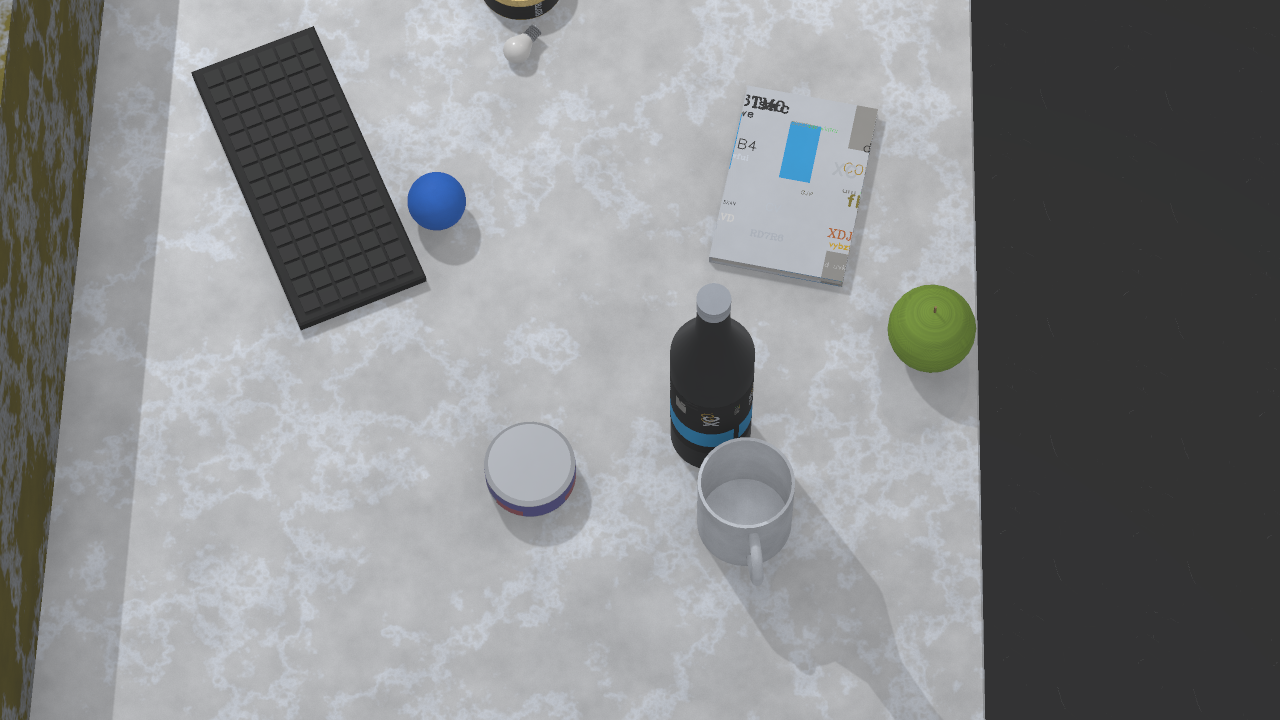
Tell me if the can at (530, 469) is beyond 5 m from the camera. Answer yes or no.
no
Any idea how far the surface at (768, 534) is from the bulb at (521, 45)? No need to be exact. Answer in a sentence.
They're about 0.6 m apart.
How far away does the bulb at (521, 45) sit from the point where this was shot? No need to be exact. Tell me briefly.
About 3.2 m from the camera.
